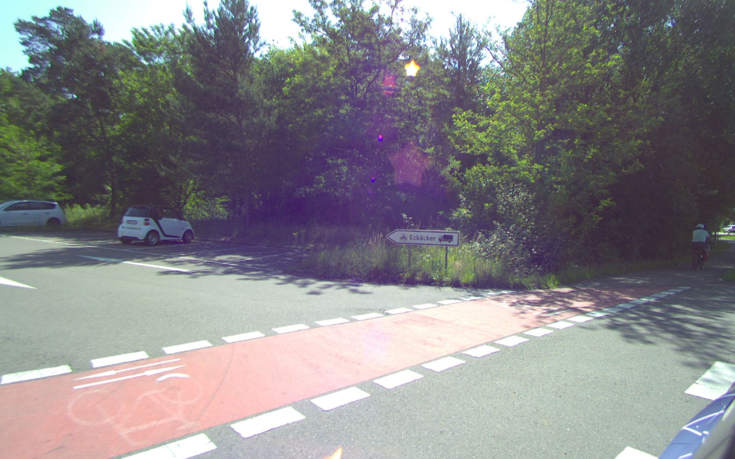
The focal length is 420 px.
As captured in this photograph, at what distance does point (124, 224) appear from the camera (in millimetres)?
16328

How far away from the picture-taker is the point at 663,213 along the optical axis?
61.2 feet

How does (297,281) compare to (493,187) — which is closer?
(297,281)

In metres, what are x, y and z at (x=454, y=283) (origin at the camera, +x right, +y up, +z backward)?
(2.11, -1.26, -10.11)

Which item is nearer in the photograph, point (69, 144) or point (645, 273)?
point (645, 273)

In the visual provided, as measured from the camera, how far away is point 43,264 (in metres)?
10.5

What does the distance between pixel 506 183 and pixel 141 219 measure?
14.5 m

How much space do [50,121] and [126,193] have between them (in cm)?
543

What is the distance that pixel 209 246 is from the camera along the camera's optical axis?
16.2m

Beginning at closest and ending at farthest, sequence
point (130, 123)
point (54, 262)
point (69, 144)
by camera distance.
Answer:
point (54, 262) < point (69, 144) < point (130, 123)

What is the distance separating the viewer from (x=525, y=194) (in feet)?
48.9

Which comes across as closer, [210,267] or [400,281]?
[400,281]

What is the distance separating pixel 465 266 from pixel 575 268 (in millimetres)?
5123

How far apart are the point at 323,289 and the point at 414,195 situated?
11544 millimetres

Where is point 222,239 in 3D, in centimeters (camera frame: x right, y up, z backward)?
(-663, -44, -1895)

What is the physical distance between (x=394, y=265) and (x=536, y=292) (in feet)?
11.3

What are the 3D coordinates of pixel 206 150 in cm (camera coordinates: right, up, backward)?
(-737, 349, -1884)

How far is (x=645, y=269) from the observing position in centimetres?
1517

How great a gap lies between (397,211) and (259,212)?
9460mm

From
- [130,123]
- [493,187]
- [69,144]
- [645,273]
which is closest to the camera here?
[645,273]

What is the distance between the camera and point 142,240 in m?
17.3

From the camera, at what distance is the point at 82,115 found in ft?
74.7

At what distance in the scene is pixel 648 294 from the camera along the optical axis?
9.57 metres
